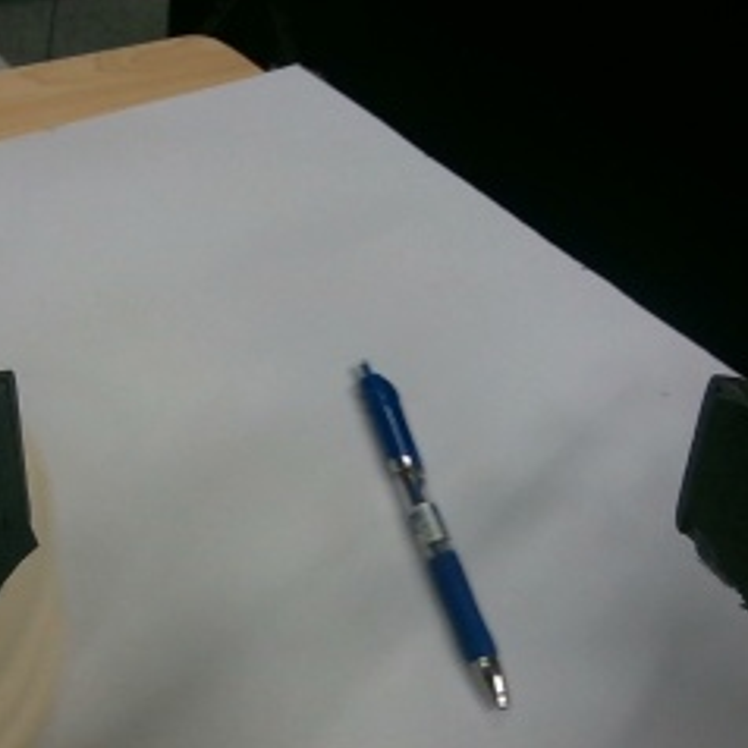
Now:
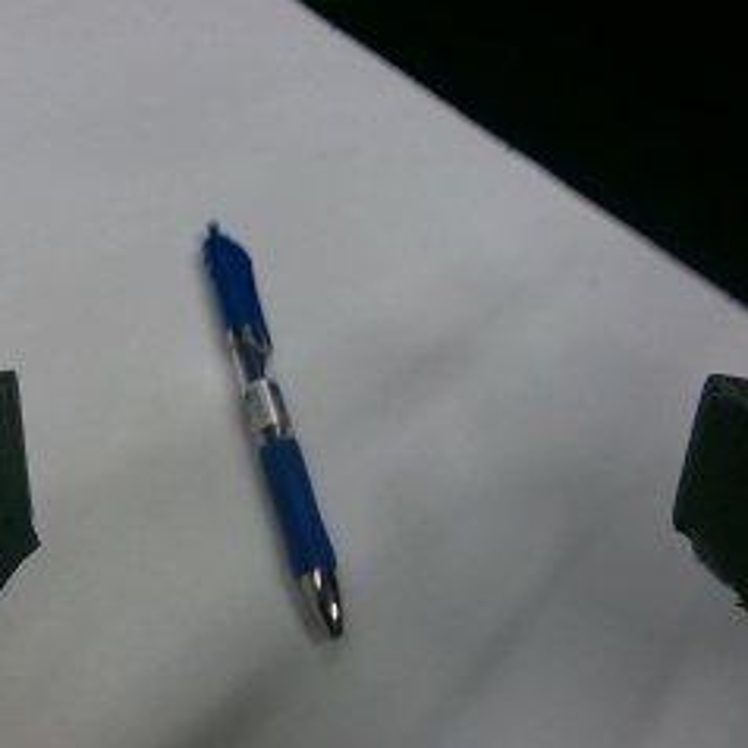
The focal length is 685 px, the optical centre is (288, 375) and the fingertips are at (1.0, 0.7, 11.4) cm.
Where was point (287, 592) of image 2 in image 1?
[460, 673]
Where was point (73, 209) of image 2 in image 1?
[254, 352]
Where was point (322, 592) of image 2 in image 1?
[490, 674]
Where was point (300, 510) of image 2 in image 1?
[464, 609]
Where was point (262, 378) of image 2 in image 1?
[424, 502]
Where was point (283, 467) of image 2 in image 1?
[448, 574]
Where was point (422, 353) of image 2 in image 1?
[538, 471]
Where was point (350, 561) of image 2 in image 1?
[508, 648]
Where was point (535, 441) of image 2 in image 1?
[634, 542]
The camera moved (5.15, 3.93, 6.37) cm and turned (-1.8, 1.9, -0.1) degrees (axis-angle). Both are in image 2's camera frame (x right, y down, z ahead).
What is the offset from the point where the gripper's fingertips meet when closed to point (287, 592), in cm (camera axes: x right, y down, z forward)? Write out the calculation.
Match in image 1: (460, 673)
Lens distortion: small
With the camera's turn undone = (460, 673) rotated by (1.8, -1.9, 0.1) degrees = (433, 646)
Parallax in x = 433 − 287 = 146 px
Pixels from centre = 433 − 288 = 145 px
Depth = (focal length × move right − pixels from centre × move ahead) / parallax = (685 × 5.15 − 145 × 6.37) / 146 = (3527.75 − 923.65) / 146 = 2604.1 / 146 = 17.8 cm
Right of the camera = (x − centre x) × depth / focal length = (287 − 288) × 17.8 / 685 = 0.0 cm
Down from the camera = (y − centre y) × depth / focal length = (592 − 375) × 17.8 / 685 = 5.6 cm
From the fingertips = (right, down, depth) − fingertips = (0.0, 5.6, 17.8) − (1.0, 0.7, 11.4) = (-1.0, 4.9, 6.4) cm
Between the fingers? no
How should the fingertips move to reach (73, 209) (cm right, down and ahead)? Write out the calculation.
Match in image 1: (254, 352)
Lens distortion: small
With the camera's turn undone = (254, 352) rotated by (1.8, -1.9, 0.1) degrees = (231, 330)
Parallax in x = 231 − 73 = 158 px
Pixels from centre = 231 − 288 = -57 px
Depth = (focal length × move right − pixels from centre × move ahead) / parallax = (685 × 5.15 − (-57) × 6.37) / 158 = (3527.75 − (-363.09)) / 158 = 3890.84 / 158 = 24.6 cm
Right of the camera = (x − centre x) × depth / focal length = (73 − 288) × 24.6 / 685 = -7.7 cm
Down from the camera = (y − centre y) × depth / focal length = (209 − 375) × 24.6 / 685 = -6.0 cm
From the fingertips = (right, down, depth) − fingertips = (-7.7, -6.0, 24.6) − (1.0, 0.7, 11.4) = (-8.7, -6.7, 13.2) cm
Between the fingers? no
